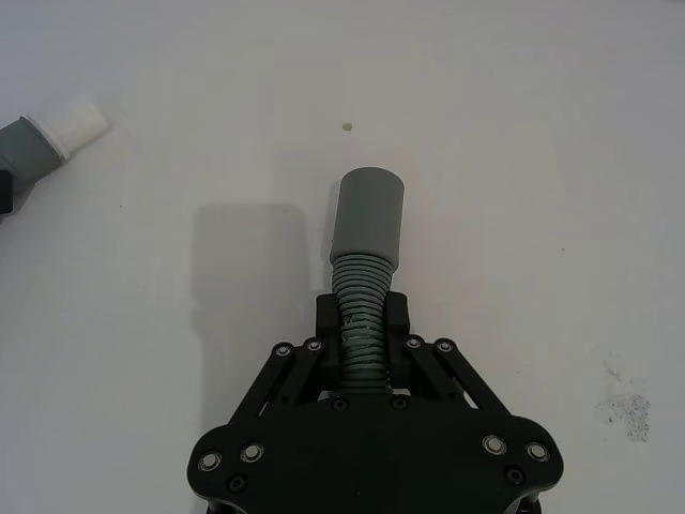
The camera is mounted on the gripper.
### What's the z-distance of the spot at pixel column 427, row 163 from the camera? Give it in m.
0.220 m

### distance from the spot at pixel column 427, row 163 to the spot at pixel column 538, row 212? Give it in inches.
2.4 in

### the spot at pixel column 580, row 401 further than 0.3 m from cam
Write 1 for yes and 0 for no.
0

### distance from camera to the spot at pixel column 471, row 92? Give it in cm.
24.1 cm

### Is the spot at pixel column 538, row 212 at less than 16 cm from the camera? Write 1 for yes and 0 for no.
0

